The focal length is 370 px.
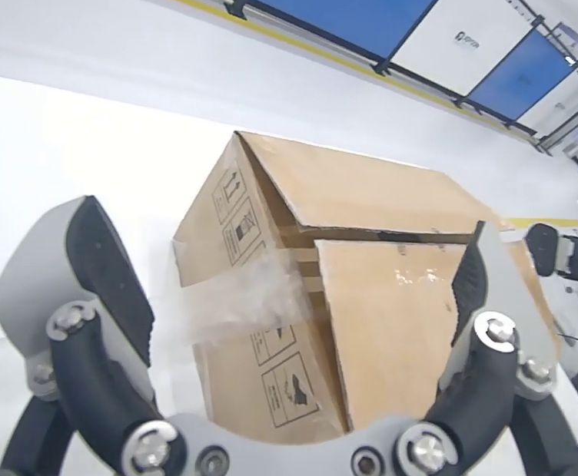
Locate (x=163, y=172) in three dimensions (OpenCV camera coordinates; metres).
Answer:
(-0.153, -0.080, 0.442)

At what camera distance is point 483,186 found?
2921 millimetres

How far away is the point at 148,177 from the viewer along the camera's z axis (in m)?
0.43

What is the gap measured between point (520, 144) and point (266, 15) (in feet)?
12.35

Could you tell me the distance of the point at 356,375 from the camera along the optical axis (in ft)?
0.68

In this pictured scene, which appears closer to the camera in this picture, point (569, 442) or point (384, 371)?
point (569, 442)

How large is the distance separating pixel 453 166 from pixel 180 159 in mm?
2756

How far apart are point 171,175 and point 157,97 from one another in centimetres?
120.6

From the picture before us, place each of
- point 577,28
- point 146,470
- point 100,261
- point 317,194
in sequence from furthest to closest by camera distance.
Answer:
point 577,28 > point 317,194 > point 100,261 > point 146,470

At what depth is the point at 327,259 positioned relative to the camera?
0.22m

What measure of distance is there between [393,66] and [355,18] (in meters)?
0.70

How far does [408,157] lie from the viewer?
246.2cm

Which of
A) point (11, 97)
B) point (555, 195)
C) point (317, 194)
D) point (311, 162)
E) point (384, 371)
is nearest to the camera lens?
point (384, 371)

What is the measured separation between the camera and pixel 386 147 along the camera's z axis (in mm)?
2367

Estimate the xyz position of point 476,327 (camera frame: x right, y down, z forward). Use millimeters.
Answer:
(45, 22, 90)

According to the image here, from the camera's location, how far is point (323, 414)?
0.668 feet

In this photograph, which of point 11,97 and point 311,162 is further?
point 11,97

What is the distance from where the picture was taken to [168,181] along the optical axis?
0.44 metres

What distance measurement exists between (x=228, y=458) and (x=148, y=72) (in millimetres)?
1756

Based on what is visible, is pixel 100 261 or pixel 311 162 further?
pixel 311 162

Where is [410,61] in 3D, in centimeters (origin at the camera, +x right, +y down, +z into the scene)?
(109.2, -159.6, 316.3)

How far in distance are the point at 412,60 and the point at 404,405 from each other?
3560 mm

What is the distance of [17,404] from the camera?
25.8cm
